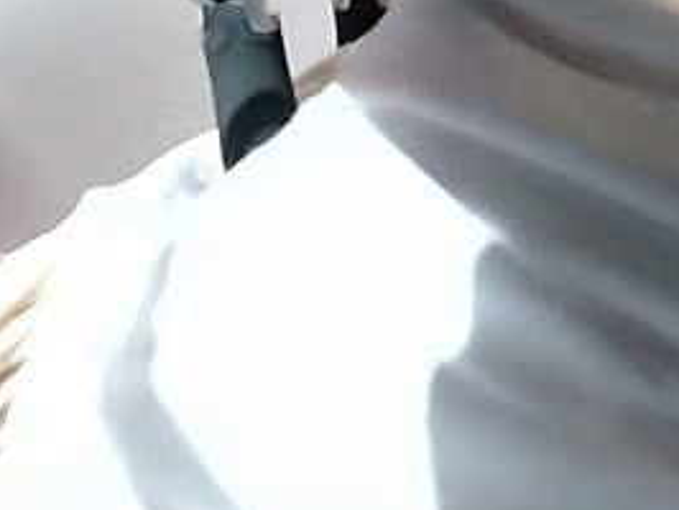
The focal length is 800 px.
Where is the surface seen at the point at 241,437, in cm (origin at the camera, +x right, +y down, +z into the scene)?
(-1.2, 2.2, 9.6)

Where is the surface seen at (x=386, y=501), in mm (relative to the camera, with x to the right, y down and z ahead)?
(5, 27, 87)

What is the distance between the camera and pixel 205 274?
10.7 cm

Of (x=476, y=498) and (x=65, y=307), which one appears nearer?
(x=476, y=498)

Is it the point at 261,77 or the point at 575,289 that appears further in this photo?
the point at 261,77

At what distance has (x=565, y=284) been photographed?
0.088 m

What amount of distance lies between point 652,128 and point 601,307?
2.3 cm

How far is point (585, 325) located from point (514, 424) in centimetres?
1.3

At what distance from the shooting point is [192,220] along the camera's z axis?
4.38 inches

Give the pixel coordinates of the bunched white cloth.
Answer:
(570, 427)

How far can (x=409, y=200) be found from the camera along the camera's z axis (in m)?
0.097

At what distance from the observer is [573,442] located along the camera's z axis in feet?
0.272

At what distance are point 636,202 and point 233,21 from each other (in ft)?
0.250

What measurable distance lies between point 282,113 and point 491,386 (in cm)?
6.5

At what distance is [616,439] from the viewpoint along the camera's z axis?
8.2 cm

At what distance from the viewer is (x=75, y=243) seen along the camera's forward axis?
0.455 ft

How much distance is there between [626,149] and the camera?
0.301 ft

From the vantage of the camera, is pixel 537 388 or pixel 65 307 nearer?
pixel 537 388
